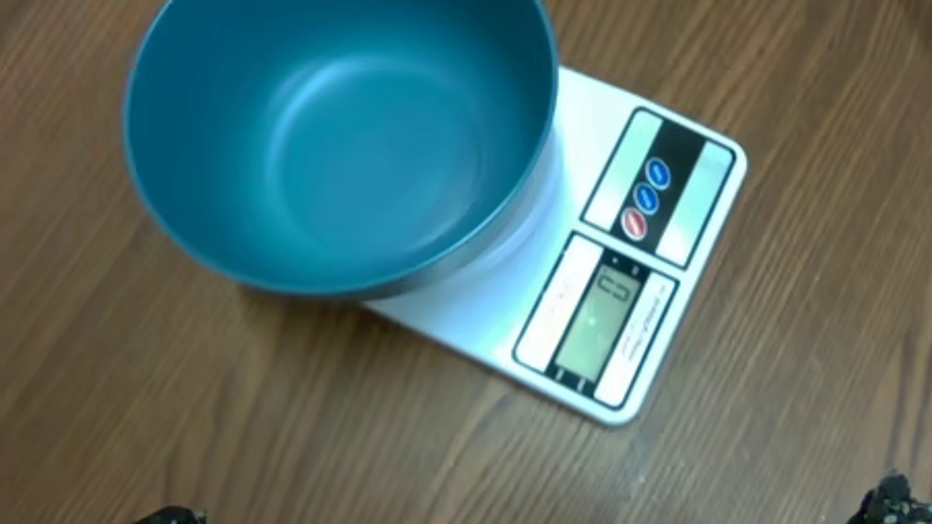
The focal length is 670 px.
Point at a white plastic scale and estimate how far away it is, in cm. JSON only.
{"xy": [561, 308], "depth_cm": 30.7}
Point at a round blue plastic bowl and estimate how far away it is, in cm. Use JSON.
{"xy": [341, 100], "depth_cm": 31.9}
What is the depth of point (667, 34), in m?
0.365
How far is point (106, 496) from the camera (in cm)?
32.0
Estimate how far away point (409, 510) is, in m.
0.308
